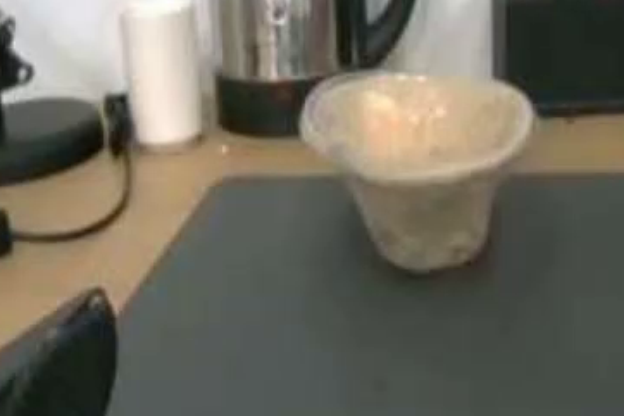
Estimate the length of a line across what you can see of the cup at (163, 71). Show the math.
Actual span ≈ 6.3 cm
Edge pixels: (127, 76), (199, 68)
Span in pixels = √((199 - 127)² + (76 - 68)²) = 72 px
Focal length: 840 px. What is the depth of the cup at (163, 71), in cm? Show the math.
Depth = focal length · actual span / span in pixels = 840 · 6.3 / 72 = 73.5 cm
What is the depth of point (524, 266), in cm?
50.9
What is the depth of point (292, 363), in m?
0.427
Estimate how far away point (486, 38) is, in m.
0.886
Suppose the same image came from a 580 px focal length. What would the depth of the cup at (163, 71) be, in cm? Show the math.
Depth = focal length · actual span / span in pixels = 580 · 6.3 / 72 = 50.8 cm
